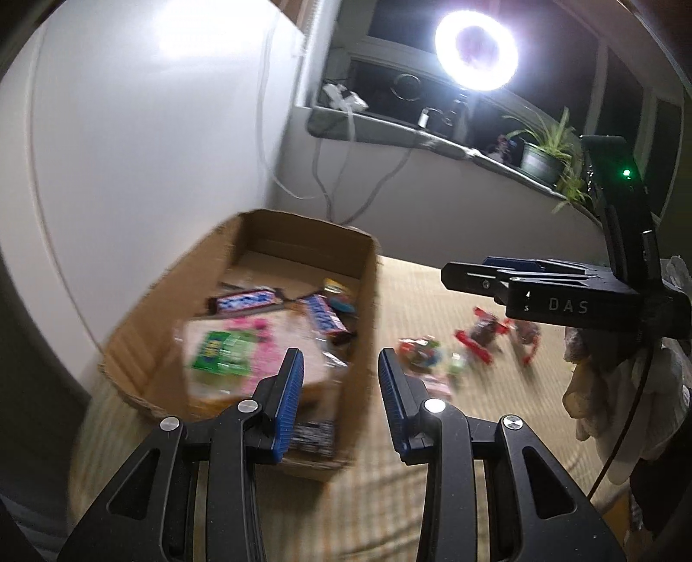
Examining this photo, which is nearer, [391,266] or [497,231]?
[391,266]

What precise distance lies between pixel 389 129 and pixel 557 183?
1.706 ft

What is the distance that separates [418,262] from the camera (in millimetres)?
768

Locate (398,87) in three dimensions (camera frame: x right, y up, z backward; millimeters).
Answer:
(309, 1064, -1093)

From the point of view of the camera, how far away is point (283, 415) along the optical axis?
77 millimetres

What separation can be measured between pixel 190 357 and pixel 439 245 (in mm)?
711

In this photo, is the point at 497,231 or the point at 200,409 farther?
the point at 497,231

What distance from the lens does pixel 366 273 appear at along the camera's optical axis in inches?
11.62

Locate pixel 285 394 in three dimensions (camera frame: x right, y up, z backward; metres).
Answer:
(-0.019, -0.037, -0.087)

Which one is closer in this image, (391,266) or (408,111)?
(391,266)

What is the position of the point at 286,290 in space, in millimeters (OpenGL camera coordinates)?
(-58, -3, -287)

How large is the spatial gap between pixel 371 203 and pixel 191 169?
1.636 ft

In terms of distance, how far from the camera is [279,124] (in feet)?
1.666

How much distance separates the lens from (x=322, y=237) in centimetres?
31.6

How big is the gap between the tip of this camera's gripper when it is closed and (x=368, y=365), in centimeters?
4.3

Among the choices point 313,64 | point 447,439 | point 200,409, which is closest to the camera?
point 447,439

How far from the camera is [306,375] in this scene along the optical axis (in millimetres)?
173

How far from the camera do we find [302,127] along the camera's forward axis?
0.567 m

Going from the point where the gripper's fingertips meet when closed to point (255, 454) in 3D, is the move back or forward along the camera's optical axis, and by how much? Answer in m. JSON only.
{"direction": "back", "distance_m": 0.066}

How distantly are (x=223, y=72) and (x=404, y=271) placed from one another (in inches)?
14.59

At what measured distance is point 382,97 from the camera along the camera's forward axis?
3.769ft

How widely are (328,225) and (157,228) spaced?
19.4cm

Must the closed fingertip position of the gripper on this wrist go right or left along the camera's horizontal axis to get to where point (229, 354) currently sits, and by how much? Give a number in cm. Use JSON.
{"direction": "left", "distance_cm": 7.5}

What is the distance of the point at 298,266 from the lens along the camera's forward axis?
0.328 meters

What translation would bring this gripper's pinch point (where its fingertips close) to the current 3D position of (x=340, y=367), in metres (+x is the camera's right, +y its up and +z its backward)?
(0.000, -0.023, -0.056)

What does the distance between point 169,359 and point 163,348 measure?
11mm

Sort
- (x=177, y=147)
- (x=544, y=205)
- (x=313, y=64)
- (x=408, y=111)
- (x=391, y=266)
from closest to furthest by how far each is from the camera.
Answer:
1. (x=177, y=147)
2. (x=391, y=266)
3. (x=313, y=64)
4. (x=544, y=205)
5. (x=408, y=111)
